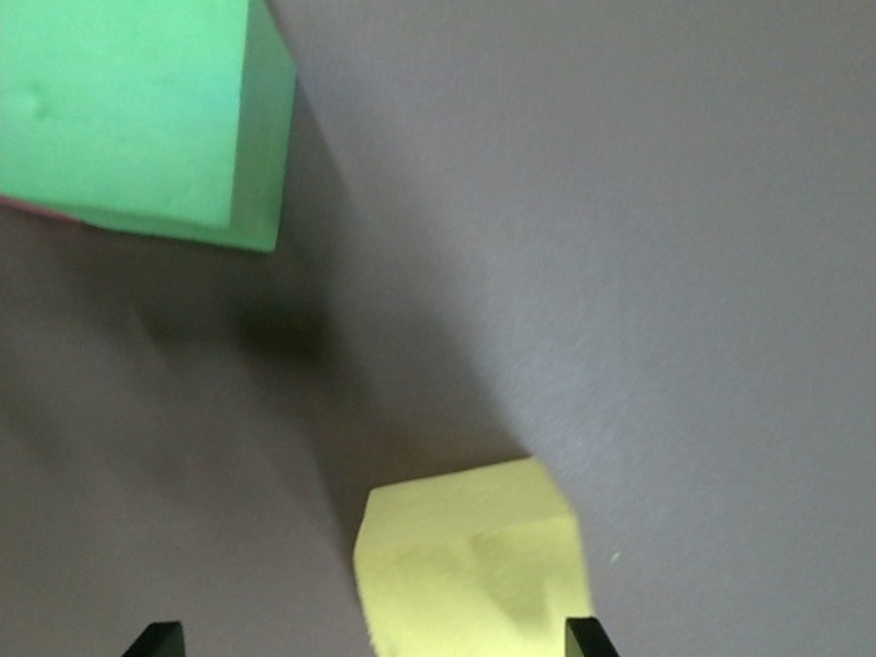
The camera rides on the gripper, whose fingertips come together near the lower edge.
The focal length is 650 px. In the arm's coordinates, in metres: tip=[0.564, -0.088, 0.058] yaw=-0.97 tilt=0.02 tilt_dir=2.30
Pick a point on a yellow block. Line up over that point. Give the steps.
Yellow block: at (466, 599)
Going straight down, the gripper lands at: (376, 627)
Error right in the image ≈ 0.023 m
Error up in the image ≈ 0.009 m
Image right, in the arm's axes = (cos(yaw), sin(yaw)) = (cos(-0.97), sin(-0.97)) = (0.565, -0.825)
Image up, in the arm's axes = (-sin(yaw), cos(yaw)) = (0.825, 0.565)
Move = error right · image right + error up · image up = 0.023 · (0.565, -0.825) + 0.009 · (0.825, 0.565) = (0.020, -0.014) m
Target = tip + move = (0.564, -0.088) + (0.020, -0.014) = (0.584, -0.102) m
Distance to move = √(0.020² + (-0.014)²) = 0.024 m
Already lined up (within 0.02 m)? 0.024 ≥ 0.02, so no
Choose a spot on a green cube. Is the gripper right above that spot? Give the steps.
Green cube: at (132, 107)
Going straight down, the gripper lands at: (376, 627)
Error right in the image ≈ -0.055 m
Error up in the image ≈ 0.127 m
Image right, in the arm's axes = (cos(yaw), sin(yaw)) = (cos(-0.97), sin(-0.97)) = (0.565, -0.825)
Image up, in the arm's axes = (-sin(yaw), cos(yaw)) = (0.825, 0.565)
Move = error right · image right + error up · image up = -0.055 · (0.565, -0.825) + 0.127 · (0.825, 0.565) = (0.074, 0.117) m
Target = tip + move = (0.564, -0.088) + (0.074, 0.117) = (0.638, 0.029) m
Distance to move = √(0.074² + 0.117²) = 0.138 m
Lined up (within 0.02 m)? 0.138 ≥ 0.02, so no
